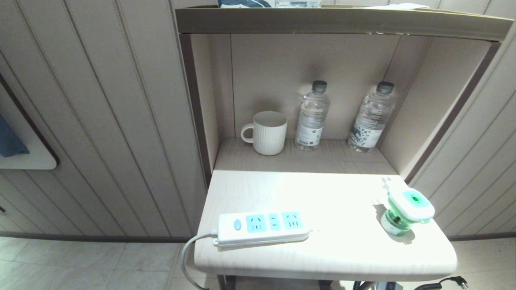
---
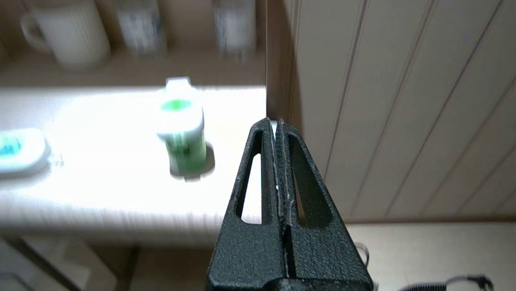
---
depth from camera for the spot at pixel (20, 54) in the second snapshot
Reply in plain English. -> The image puts the spot at pixel (20, 54) in the second snapshot at a depth of 53.5 centimetres.
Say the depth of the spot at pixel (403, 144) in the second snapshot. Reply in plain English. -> In camera coordinates, the spot at pixel (403, 144) in the second snapshot has a depth of 45.9 centimetres.
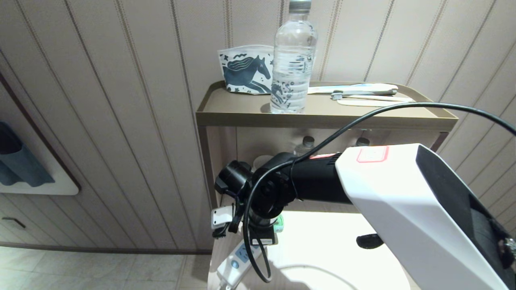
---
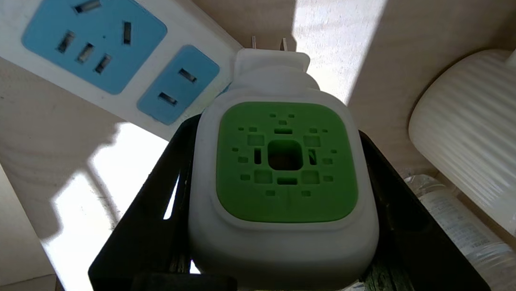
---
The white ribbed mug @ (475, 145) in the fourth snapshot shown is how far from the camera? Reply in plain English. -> The white ribbed mug @ (475, 145) in the fourth snapshot shown lies at roughly 18.3 centimetres from the camera.
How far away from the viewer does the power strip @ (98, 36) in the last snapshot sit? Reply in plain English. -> Relative to the camera, the power strip @ (98, 36) in the last snapshot sits at a depth of 11.5 centimetres.
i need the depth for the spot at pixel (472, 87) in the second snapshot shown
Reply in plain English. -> The spot at pixel (472, 87) in the second snapshot shown appears at a camera distance of 38.1 centimetres.
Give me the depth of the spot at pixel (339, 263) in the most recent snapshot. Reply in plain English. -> The z-distance from the camera to the spot at pixel (339, 263) in the most recent snapshot is 7.3 centimetres.
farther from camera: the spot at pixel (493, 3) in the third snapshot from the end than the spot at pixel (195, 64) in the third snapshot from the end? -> No
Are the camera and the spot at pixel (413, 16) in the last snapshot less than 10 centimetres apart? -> No
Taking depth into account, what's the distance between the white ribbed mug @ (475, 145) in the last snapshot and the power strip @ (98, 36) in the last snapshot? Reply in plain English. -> The segment joining the white ribbed mug @ (475, 145) in the last snapshot and the power strip @ (98, 36) in the last snapshot has a length of 20.6 centimetres.
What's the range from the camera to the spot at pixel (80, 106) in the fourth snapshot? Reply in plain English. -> Looking through the camera, the spot at pixel (80, 106) in the fourth snapshot is about 15.2 centimetres away.
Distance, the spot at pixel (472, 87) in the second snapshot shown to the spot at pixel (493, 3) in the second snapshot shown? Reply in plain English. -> Measured point to point, the spot at pixel (472, 87) in the second snapshot shown and the spot at pixel (493, 3) in the second snapshot shown are 10.6 centimetres apart.
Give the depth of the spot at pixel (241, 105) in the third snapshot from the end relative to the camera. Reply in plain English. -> Seen from the camera, the spot at pixel (241, 105) in the third snapshot from the end lies at a depth of 43.1 centimetres.
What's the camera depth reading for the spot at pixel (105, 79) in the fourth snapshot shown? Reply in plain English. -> The distance from the camera to the spot at pixel (105, 79) in the fourth snapshot shown is 12.6 centimetres.
